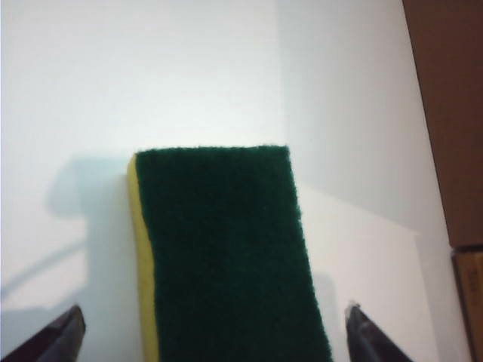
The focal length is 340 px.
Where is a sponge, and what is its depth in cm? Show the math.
Position in the image: (227, 294)
Edge pixels: (138, 264), (305, 249)
Size in pixels = sqrt((305 - 138)^2 + (264 - 249)^2) = 168 px
Real size: about 7.0 cm
Distance = focal length * real size / size in pixels = 340 * 7.0 / 168 = 14.2 cm
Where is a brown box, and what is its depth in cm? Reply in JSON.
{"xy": [469, 263], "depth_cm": 21.7}
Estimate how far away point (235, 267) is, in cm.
13.3
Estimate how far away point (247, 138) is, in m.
0.18
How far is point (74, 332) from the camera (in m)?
0.08
